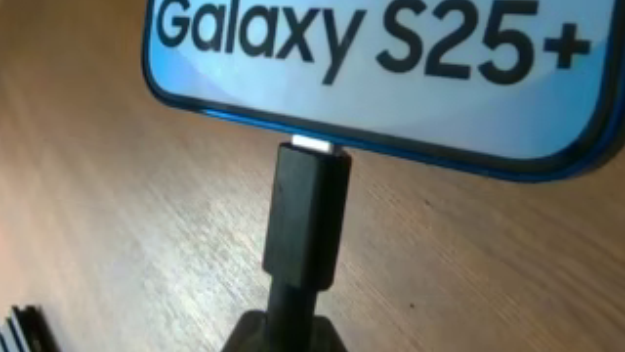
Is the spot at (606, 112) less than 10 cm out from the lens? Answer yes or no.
Yes
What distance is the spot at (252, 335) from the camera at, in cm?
8.6 cm
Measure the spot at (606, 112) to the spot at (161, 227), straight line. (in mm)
448 mm
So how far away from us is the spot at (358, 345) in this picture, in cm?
35.9 cm
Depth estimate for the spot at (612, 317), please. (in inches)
11.0 in
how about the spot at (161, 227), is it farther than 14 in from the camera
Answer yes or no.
Yes
